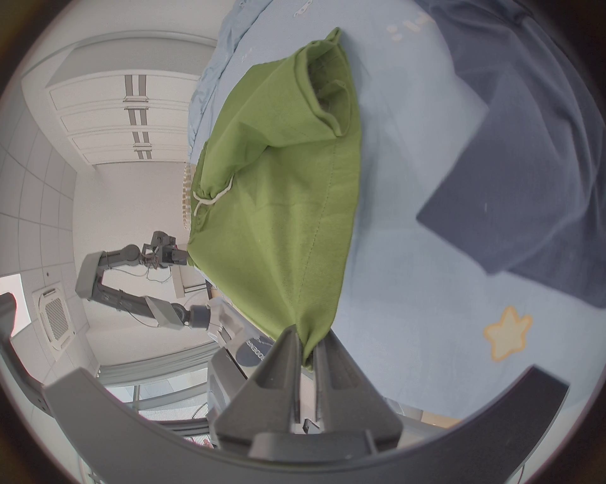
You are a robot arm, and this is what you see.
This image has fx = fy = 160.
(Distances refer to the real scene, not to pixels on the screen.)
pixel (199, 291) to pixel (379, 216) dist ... 3.86 meters
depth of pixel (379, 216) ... 0.11 meters
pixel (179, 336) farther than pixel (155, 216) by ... 0.37 meters
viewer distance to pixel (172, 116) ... 1.06 meters
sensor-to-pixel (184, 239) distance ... 2.69 meters
